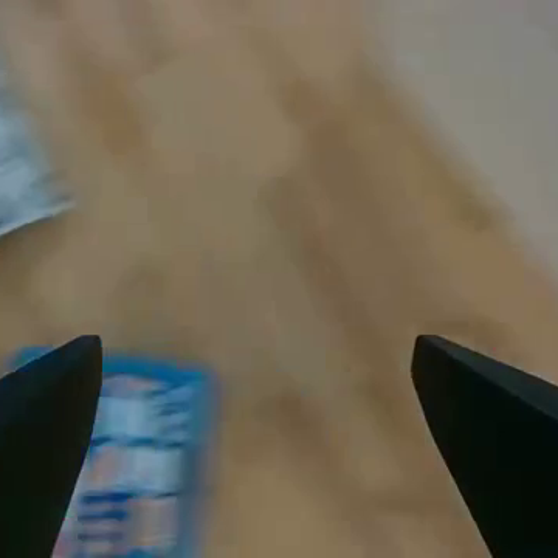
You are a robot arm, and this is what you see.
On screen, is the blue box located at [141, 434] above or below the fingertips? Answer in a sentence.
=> In the camera image, the blue box located at [141, 434] is below the fingertips.
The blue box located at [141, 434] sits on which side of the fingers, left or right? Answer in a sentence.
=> For alignment with the blue box located at [141, 434], the direction of travel is left.
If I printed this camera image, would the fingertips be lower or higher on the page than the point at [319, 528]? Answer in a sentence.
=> In the camera image, the fingertips appear higher than the point at [319, 528].
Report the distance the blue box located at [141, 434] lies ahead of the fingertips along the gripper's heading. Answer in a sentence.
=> Along the gripper's pointing direction, the blue box located at [141, 434] lies ahead of the fingertips by 165 mm.
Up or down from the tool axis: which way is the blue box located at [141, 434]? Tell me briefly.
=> You'd move down.
